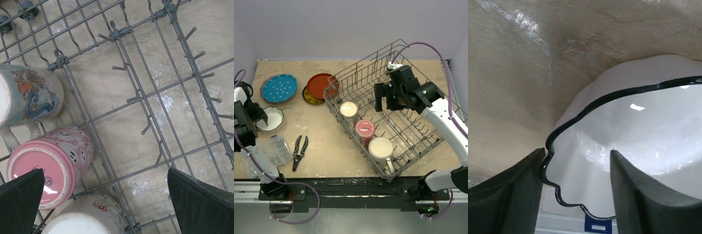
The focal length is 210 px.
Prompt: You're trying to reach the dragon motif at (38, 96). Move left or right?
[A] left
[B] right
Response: A

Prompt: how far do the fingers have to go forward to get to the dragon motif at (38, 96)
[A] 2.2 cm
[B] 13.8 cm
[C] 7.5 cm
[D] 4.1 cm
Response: B

